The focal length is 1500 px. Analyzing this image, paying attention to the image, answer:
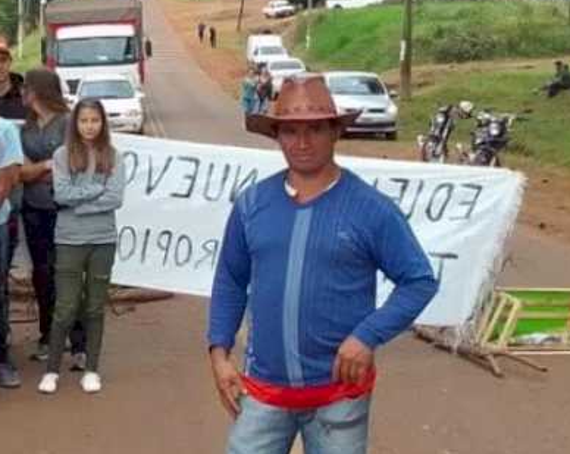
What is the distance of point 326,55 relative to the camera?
7002 cm

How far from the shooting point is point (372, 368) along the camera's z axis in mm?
4657

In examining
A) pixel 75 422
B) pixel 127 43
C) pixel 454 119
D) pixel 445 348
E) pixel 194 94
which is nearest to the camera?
pixel 75 422

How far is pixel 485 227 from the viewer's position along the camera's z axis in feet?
31.5

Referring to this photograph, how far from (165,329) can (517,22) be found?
5493 centimetres

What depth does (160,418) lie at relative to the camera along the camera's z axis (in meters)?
7.82

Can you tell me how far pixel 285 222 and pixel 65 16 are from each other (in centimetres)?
3335

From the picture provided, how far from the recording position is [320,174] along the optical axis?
4616mm

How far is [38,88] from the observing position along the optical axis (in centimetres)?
882

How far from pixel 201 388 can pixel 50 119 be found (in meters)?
1.84

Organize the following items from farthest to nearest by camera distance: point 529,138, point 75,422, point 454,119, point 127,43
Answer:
point 127,43 → point 529,138 → point 454,119 → point 75,422

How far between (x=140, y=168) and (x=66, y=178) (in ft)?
6.34

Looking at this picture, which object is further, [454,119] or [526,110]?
[526,110]

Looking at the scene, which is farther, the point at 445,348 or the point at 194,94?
the point at 194,94

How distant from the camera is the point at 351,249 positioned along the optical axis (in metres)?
4.57

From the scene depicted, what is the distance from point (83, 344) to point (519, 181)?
9.55 ft

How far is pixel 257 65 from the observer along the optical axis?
50148 millimetres

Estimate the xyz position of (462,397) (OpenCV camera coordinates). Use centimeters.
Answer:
(95, 92, 836)

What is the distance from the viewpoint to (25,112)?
9.74m

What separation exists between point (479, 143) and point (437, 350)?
11583 millimetres

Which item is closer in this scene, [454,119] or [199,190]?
[199,190]

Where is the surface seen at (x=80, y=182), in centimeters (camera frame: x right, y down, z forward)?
(-112, -24, 815)

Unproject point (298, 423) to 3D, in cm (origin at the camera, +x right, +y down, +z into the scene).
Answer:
(4, 62, 476)
